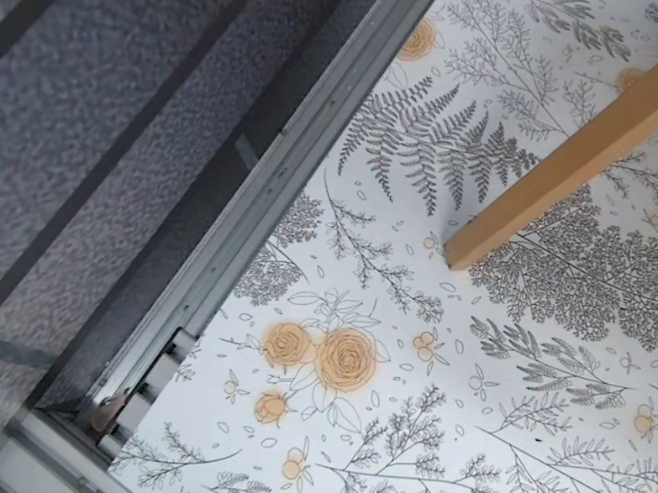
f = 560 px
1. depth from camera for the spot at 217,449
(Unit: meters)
0.373 m
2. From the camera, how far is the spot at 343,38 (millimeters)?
494 mm
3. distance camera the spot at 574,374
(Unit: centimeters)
34.7 cm
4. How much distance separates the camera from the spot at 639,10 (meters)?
0.414 m
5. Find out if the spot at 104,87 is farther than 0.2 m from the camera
Yes
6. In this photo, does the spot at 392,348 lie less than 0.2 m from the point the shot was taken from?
No
